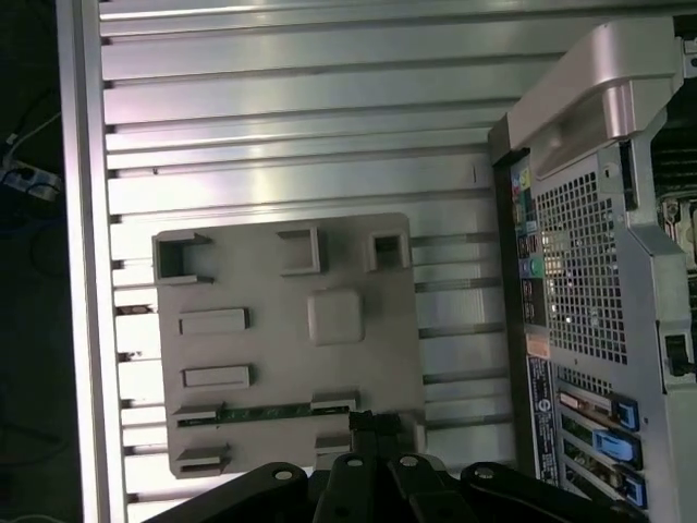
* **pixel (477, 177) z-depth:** 37.9 cm
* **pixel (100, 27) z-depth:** 37.9 cm
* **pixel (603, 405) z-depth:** 25.8 cm
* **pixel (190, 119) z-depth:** 37.7 cm
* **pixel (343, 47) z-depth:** 38.3 cm
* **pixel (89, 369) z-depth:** 36.5 cm
